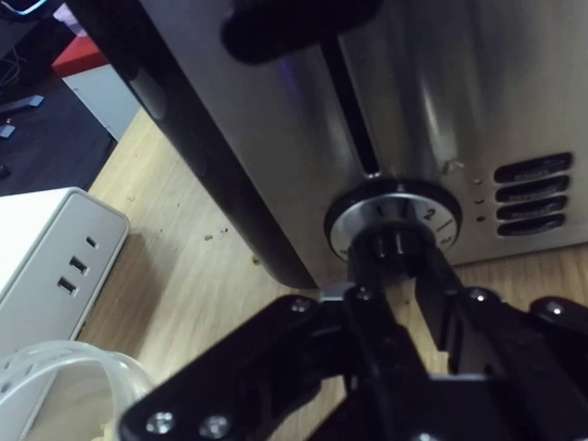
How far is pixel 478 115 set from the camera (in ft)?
0.416

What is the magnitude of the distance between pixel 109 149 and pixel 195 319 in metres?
1.933

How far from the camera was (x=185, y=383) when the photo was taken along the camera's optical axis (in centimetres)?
9.2

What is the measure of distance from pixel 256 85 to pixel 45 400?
0.497ft

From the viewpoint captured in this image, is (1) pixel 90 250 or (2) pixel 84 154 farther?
(2) pixel 84 154

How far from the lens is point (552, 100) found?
12.1 cm

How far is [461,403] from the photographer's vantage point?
86mm

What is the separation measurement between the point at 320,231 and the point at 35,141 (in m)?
2.568

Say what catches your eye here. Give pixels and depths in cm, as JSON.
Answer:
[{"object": "round black knob", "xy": [390, 241], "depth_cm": 15.3}]

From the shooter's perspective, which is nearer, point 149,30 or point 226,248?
point 149,30

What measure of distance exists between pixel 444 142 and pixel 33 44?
3612 mm

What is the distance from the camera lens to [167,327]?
0.788 ft

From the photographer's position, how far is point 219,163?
0.148 meters

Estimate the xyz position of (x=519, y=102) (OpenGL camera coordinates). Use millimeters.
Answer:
(63, 33, -123)

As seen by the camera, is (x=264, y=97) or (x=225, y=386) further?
(x=264, y=97)

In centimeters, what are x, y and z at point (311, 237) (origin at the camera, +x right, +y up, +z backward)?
(0.7, -0.7, -17.7)

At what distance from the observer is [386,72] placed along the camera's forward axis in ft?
0.385

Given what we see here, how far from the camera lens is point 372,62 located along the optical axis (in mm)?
116
